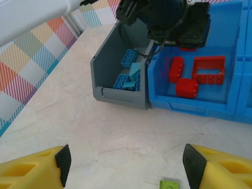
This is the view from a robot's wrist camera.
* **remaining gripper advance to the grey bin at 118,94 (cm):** 26.3
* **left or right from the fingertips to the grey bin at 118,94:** left
